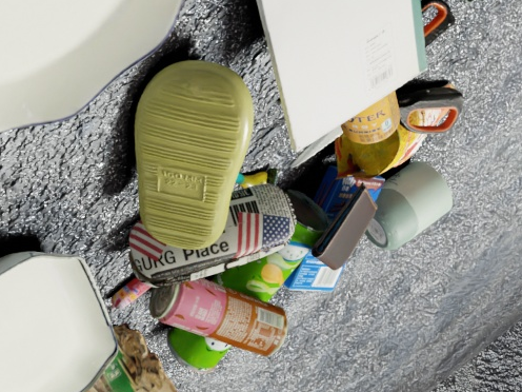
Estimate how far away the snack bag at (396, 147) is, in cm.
111.4
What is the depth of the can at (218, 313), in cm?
103.6
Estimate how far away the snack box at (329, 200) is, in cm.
115.5
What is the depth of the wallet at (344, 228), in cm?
109.2
